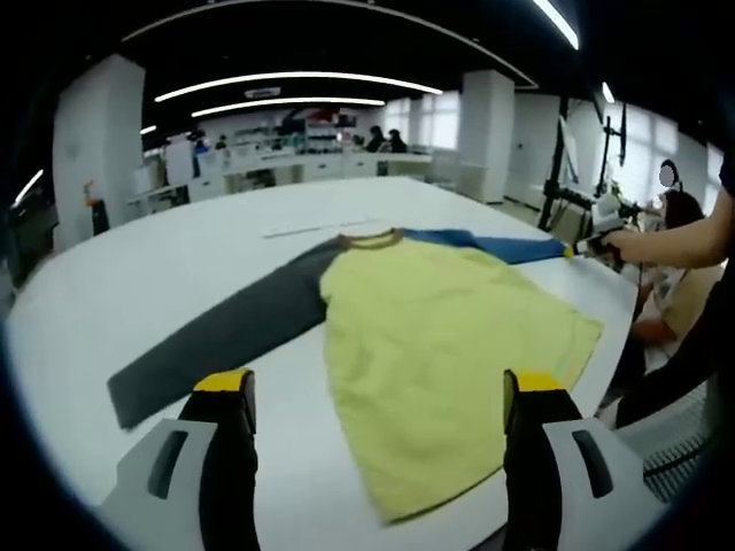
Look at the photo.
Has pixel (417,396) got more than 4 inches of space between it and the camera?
yes

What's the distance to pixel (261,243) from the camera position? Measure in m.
0.449 metres

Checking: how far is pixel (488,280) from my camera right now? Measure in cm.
35.2 centimetres

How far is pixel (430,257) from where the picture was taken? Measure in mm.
407 millimetres

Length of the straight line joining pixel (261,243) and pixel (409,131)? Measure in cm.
605.0 centimetres

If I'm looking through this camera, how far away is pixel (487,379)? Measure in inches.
7.9 inches

